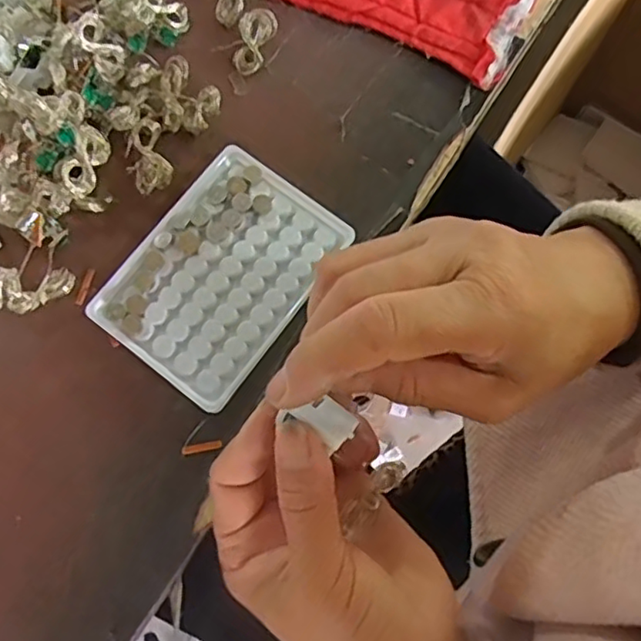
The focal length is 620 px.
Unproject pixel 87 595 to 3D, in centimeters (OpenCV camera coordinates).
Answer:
(-12.0, 14.1, 31.9)

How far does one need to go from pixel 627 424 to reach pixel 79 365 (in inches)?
13.14

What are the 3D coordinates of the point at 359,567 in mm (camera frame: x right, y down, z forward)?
(14, 89, 224)

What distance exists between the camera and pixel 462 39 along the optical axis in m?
0.387

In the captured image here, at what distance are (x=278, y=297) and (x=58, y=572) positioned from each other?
185 millimetres

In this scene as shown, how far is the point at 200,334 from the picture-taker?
0.345 m

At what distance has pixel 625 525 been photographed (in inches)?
8.37

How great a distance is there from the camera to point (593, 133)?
1071 millimetres

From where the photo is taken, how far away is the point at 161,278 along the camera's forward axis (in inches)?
13.85

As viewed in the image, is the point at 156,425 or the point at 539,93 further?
the point at 539,93

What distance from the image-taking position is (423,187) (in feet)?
1.223

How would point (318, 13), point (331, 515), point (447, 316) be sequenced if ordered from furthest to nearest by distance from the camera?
point (318, 13), point (331, 515), point (447, 316)

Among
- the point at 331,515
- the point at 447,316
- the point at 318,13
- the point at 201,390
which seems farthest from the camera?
the point at 318,13

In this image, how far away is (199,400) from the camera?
1.098ft

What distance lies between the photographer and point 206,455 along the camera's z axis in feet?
1.106

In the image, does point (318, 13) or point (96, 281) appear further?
point (318, 13)

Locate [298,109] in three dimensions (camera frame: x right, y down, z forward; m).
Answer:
(-0.014, -0.132, 0.386)

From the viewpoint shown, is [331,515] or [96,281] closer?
[331,515]

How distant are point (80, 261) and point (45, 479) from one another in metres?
0.124

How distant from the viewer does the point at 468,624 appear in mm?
285

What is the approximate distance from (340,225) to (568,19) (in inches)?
30.05

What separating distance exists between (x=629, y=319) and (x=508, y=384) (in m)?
0.057

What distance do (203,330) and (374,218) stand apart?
12.0cm
